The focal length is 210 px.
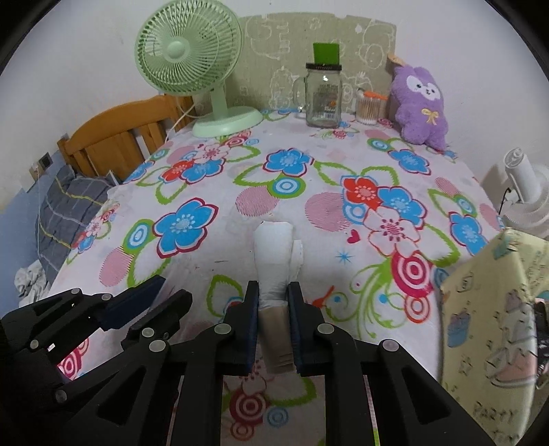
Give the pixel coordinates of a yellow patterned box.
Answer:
(494, 308)

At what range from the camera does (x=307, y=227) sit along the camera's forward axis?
0.713 feet

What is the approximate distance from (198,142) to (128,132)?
0.459m

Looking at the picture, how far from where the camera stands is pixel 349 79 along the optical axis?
15.50 inches

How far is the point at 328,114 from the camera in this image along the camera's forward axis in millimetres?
358

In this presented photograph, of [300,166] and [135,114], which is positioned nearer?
[300,166]

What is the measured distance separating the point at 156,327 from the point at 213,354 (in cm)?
5.1

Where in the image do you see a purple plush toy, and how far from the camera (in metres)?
[420, 103], 0.294 metres

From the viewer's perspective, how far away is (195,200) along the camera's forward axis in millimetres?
265

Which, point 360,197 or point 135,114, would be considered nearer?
point 360,197

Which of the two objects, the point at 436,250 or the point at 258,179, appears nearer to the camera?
the point at 436,250

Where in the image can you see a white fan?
[525, 196]

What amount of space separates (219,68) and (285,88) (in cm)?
23.3

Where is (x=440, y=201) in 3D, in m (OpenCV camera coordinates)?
(0.237, -0.048, 0.228)

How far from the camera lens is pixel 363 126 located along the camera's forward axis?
1.285ft

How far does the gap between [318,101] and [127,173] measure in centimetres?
82.1

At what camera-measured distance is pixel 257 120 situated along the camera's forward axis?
0.427 metres

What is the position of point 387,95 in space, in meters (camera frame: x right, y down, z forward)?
(0.292, -0.357, 0.393)

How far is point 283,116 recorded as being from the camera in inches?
17.76

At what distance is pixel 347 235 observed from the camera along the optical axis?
0.207 m
